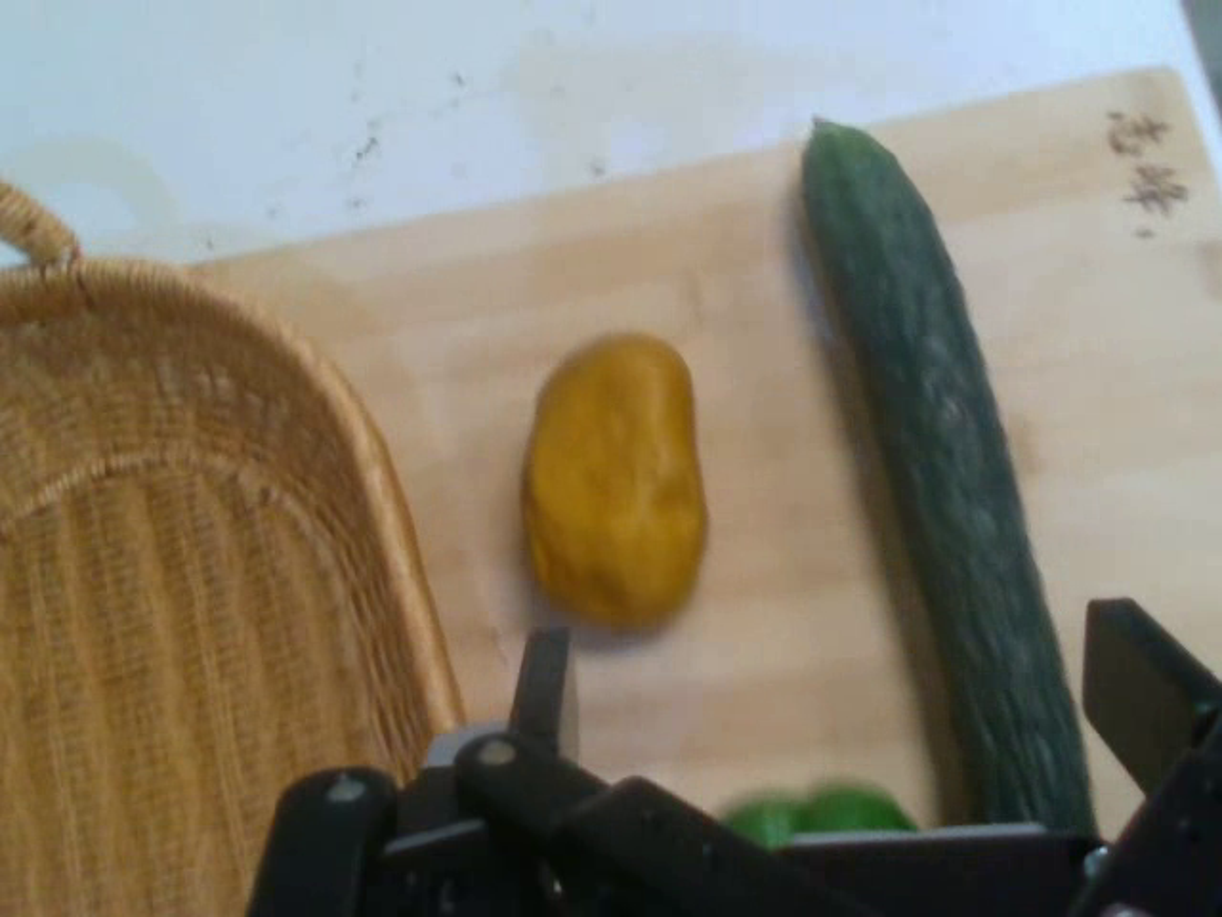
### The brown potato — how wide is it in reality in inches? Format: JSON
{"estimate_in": 2.3}

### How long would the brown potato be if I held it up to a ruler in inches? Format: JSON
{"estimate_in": 3.8}

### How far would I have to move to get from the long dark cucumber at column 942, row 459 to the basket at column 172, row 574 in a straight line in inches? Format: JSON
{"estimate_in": 10.6}

